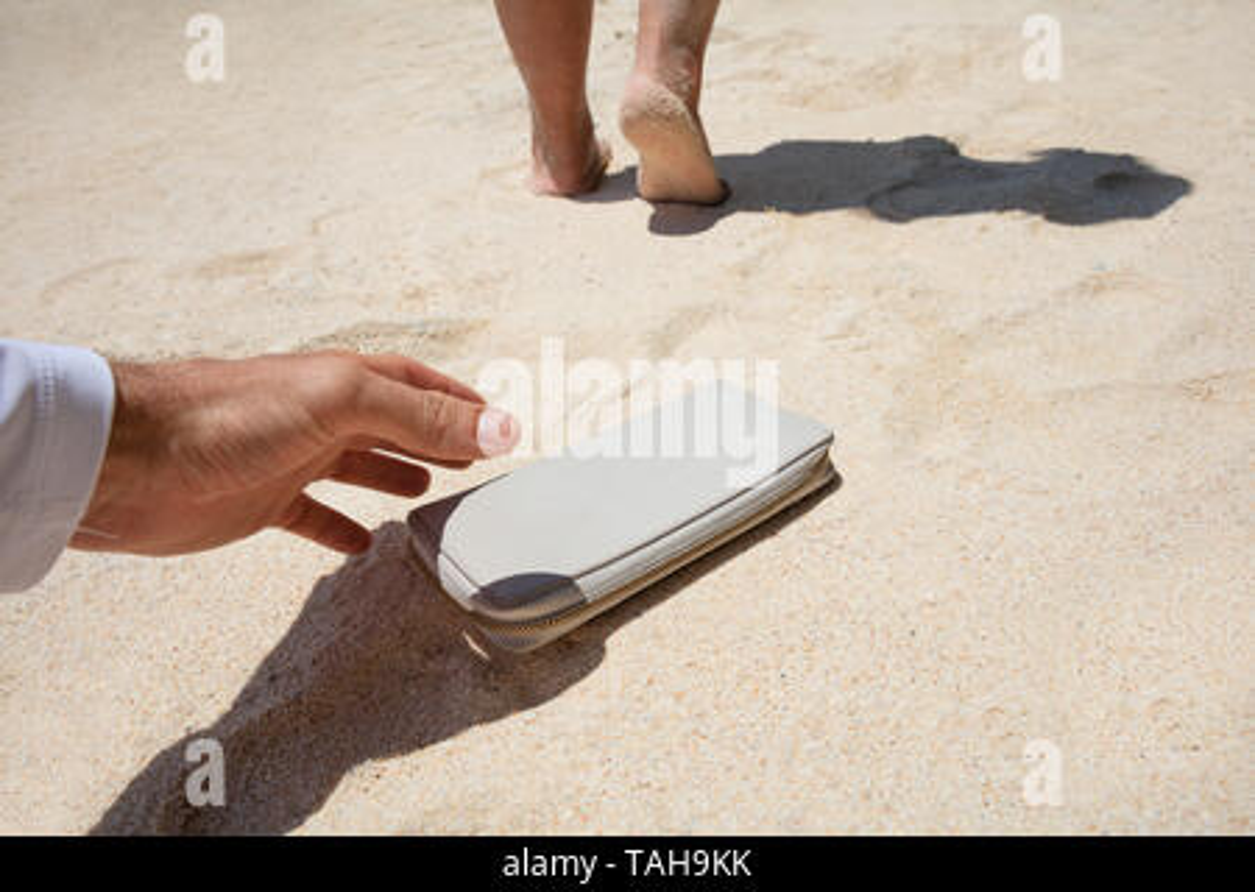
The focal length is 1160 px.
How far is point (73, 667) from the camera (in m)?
0.499
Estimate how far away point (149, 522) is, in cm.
43.4
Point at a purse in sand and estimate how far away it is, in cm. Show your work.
Position in the image: (617, 511)
Edge pixels: (439, 583), (824, 427)
Span in pixels = √((824 - 439)² + (583 - 427)²) = 415 px
Physical span ≈ 17.5 cm
Distance = focal length × physical span / span in pixels = 1160 × 17.5 / 415 = 48.9 cm
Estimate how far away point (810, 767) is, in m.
0.411
